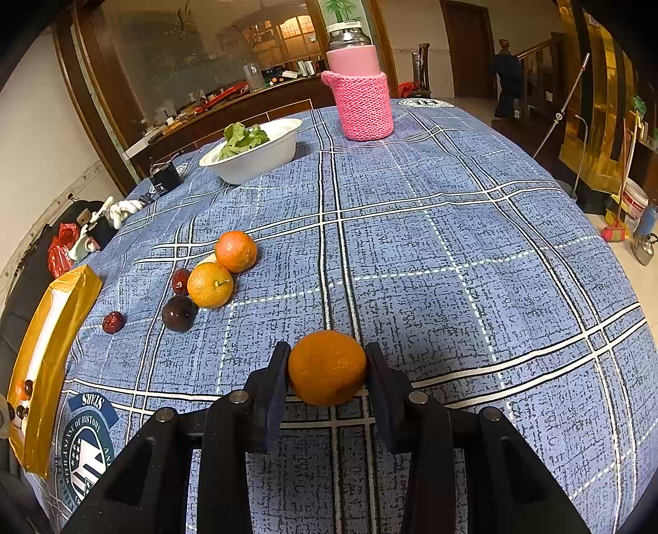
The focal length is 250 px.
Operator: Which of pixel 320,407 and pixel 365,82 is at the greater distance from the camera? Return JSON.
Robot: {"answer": "pixel 365,82"}
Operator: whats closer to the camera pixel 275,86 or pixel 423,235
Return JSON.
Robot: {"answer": "pixel 423,235"}
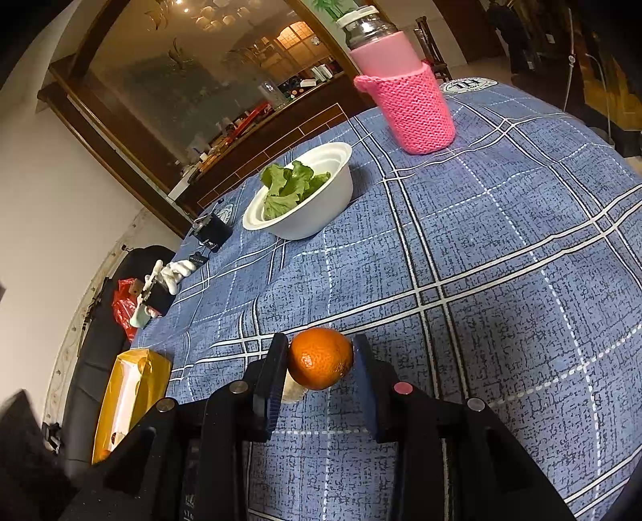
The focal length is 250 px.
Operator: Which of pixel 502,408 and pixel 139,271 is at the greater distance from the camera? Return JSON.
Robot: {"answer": "pixel 139,271"}
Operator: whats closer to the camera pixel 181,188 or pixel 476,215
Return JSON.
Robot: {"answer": "pixel 476,215"}
